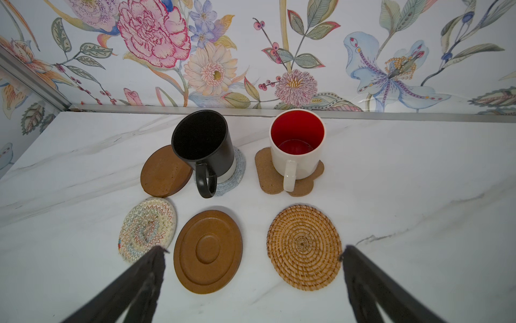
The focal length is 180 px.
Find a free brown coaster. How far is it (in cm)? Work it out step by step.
Pixel: (207, 252)
Edge pixels: (175, 244), (240, 260)
Size in pixels = sqrt((240 - 175)^2 + (260 - 244)^2) = 67 px
Real size: about 10.8 cm
Depth = focal length * real size / size in pixels = 180 * 10.8 / 67 = 29.0 cm
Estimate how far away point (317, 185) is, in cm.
31.4
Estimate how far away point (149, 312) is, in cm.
8.3
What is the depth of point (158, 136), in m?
0.432
